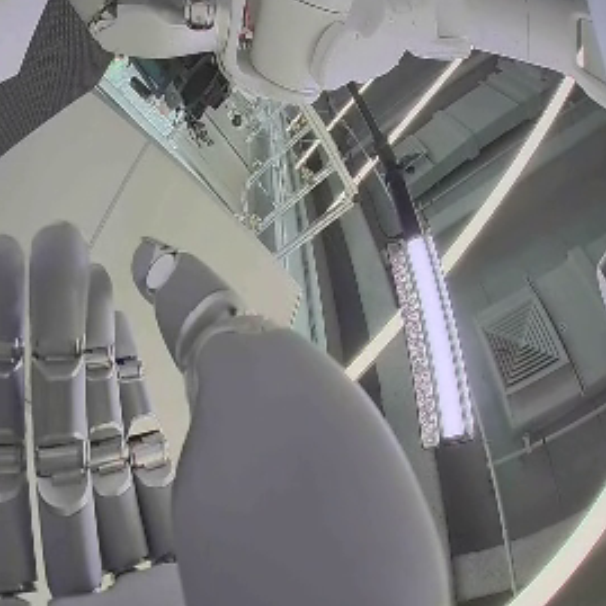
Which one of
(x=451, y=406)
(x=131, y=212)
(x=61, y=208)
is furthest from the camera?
(x=131, y=212)

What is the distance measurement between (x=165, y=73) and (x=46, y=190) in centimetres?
100.7

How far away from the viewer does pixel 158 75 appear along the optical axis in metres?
1.492

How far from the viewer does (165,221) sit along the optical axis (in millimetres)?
1198

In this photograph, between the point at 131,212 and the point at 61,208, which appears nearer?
the point at 61,208

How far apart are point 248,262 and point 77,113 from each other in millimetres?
927

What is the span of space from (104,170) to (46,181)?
0.239m

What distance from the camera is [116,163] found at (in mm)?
1049

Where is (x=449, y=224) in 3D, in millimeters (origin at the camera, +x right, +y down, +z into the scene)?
(1524, -677, 3089)

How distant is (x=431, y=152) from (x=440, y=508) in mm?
3056

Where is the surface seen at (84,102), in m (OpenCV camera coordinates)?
(-0.794, -0.702, 0.936)

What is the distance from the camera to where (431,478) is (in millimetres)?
1966

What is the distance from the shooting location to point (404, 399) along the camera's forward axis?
7.675 ft

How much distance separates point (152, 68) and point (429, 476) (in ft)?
8.833

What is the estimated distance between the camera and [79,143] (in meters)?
0.931

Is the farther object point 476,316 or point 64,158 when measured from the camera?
point 476,316

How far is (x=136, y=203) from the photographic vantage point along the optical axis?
111.7cm

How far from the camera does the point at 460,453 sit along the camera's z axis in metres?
1.956

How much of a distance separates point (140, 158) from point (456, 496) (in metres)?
2.411

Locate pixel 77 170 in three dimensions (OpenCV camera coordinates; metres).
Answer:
(-0.809, -0.458, 0.924)

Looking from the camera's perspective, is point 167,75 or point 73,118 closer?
point 73,118

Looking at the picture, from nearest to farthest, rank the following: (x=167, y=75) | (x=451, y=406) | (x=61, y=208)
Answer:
(x=451, y=406), (x=61, y=208), (x=167, y=75)

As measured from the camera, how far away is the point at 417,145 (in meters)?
3.694
